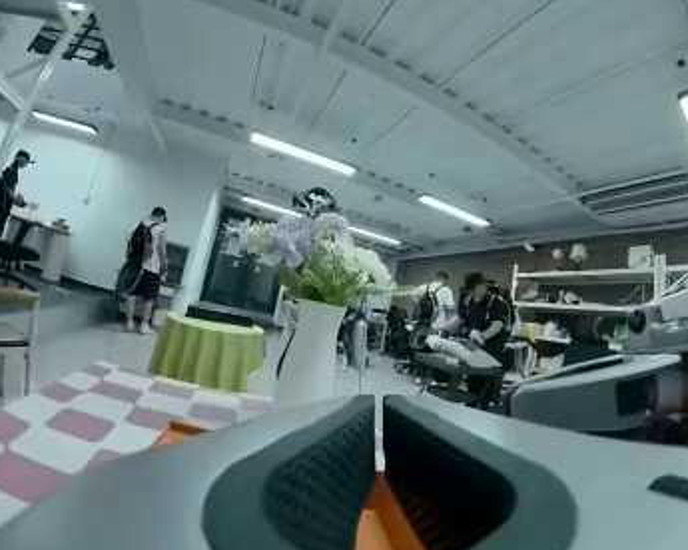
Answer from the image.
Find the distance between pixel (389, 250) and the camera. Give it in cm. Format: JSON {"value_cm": 475.6}
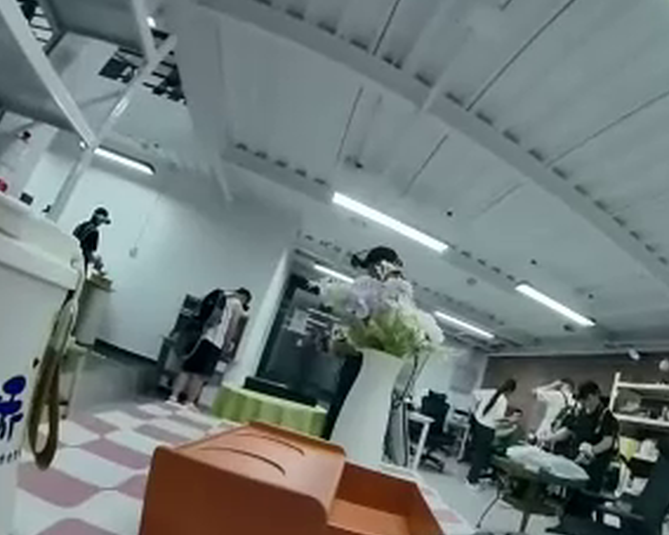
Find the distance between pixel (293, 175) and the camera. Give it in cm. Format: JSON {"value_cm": 436.6}
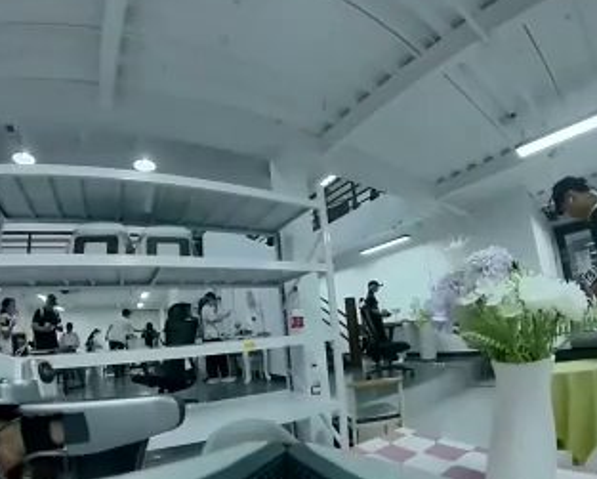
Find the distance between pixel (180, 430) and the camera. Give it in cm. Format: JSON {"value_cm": 110.5}
